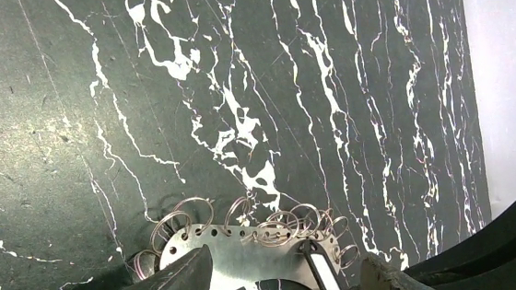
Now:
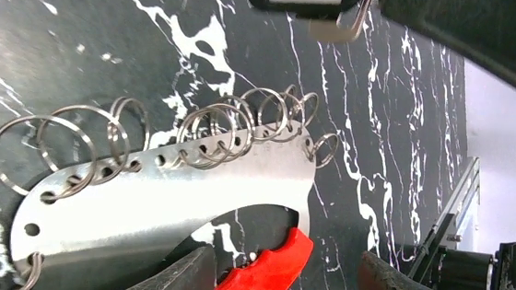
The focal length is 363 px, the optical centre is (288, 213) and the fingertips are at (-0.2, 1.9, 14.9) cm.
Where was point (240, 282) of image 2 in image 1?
out of view
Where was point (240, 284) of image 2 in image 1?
out of view
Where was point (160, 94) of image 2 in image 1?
[234, 215]
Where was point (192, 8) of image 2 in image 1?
[254, 160]
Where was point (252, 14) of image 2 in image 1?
[292, 152]
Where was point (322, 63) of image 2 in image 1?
[343, 172]
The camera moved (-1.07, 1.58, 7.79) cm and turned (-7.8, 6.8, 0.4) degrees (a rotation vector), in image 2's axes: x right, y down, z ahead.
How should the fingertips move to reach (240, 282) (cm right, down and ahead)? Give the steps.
Same point in image 1: out of view, so can't triangulate
Depth ≈ 16.0 cm
Right of the camera = (x - centre x) · depth / focal length = (240 - 288) · 16.0 / 363 = -2.1 cm
Down from the camera = (y - centre y) · depth / focal length = (282 - 213) · 16.0 / 363 = 3.0 cm
Offset = (right, down, depth) - fingertips = (-2.1, 3.0, 16.0) - (-0.2, 1.9, 14.9) = (-1.9, 1.1, 1.1) cm
Between the fingers? maybe
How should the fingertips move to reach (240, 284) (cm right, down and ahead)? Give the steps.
Same point in image 1: out of view, so can't triangulate
Depth ≈ 16.0 cm
Right of the camera = (x - centre x) · depth / focal length = (240 - 288) · 16.0 / 363 = -2.1 cm
Down from the camera = (y - centre y) · depth / focal length = (284 - 213) · 16.0 / 363 = 3.1 cm
Offset = (right, down, depth) - fingertips = (-2.1, 3.1, 16.0) - (-0.2, 1.9, 14.9) = (-1.9, 1.2, 1.1) cm
Between the fingers? maybe
